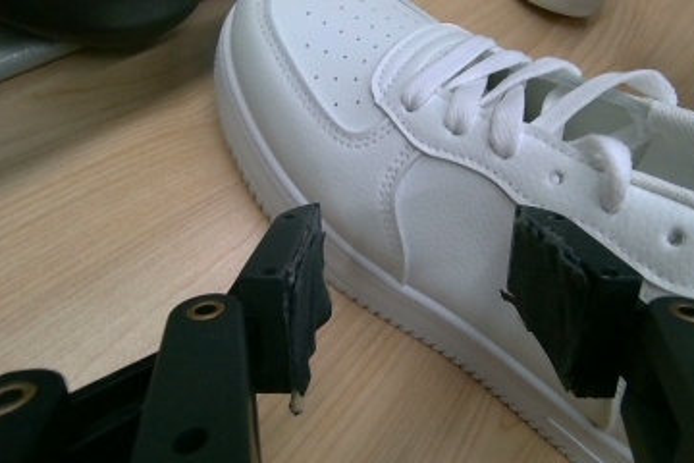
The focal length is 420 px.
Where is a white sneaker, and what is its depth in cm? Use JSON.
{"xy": [371, 130], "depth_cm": 13.6}
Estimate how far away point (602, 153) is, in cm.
11.1
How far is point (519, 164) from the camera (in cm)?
12.1
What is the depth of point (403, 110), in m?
0.134
